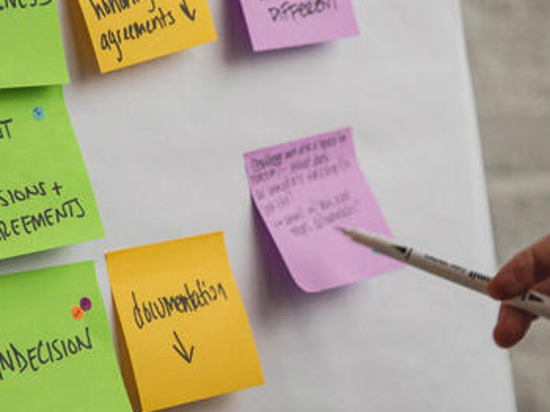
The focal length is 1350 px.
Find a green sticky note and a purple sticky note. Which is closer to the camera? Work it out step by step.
Green sticky note: pixel (46, 353), depth ≈ 59.9 cm
Purple sticky note: pixel (318, 209), depth ≈ 69.7 cm
Compare the depths: 59.9 < 69.7
Closer: green sticky note
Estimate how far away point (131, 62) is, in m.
0.625
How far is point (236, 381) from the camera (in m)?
0.659
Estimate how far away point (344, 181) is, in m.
0.711
